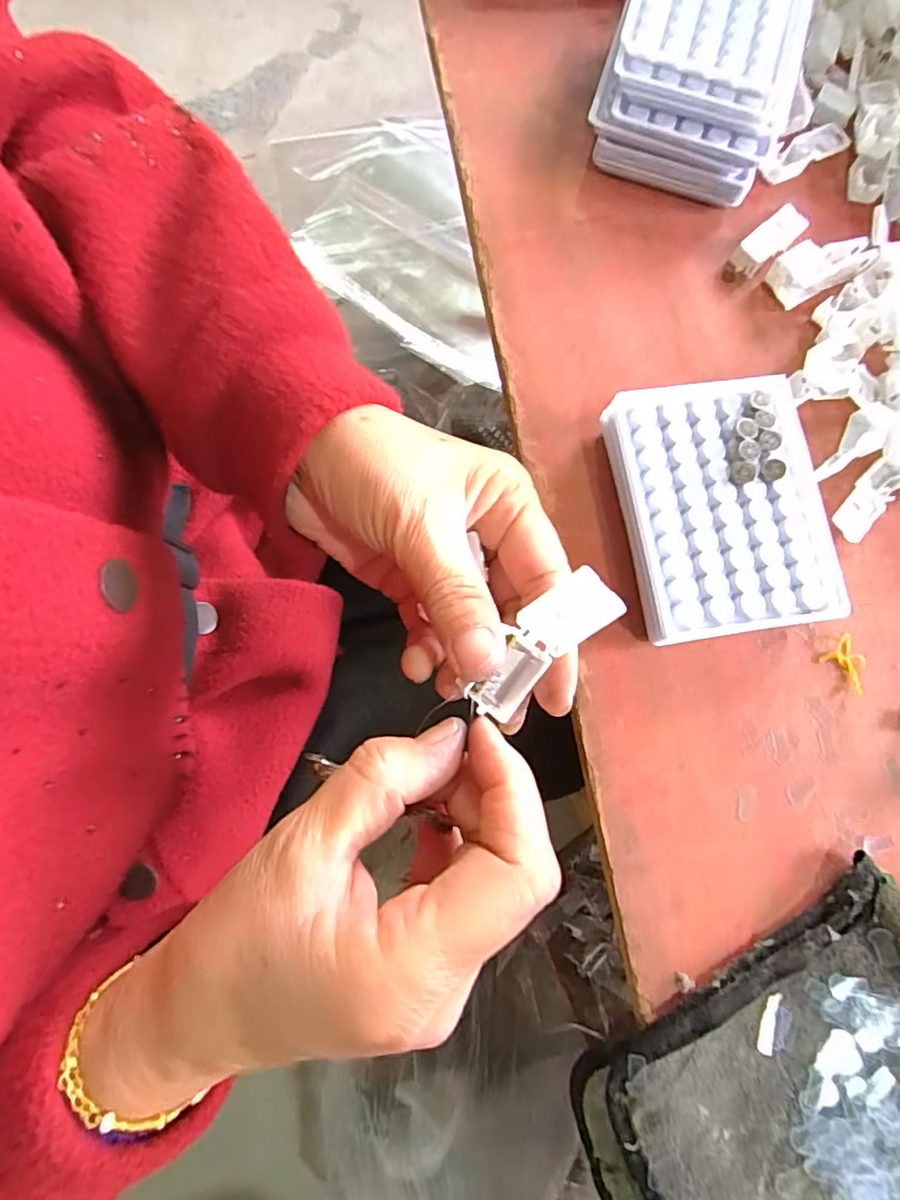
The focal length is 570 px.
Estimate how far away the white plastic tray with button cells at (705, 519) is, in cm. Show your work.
Edge pixels: (692, 383), (747, 633)
Physical size ~ 13.2 cm
Size in pixels = sqrt((747 - 692)**2 + (633 - 383)**2) = 256 px
Distance from the camera = focal length * physical size / size in pixels = 570 * 13.2 / 256 = 29.4 cm
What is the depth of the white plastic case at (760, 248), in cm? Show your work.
Edge pixels: (722, 278), (801, 214)
Physical size ~ 6.1 cm
Size in pixels = sqrt((801 - 722)**2 + (278 - 214)**2) = 102 px
Distance from the camera = focal length * physical size / size in pixels = 570 * 6.1 / 102 = 34.1 cm
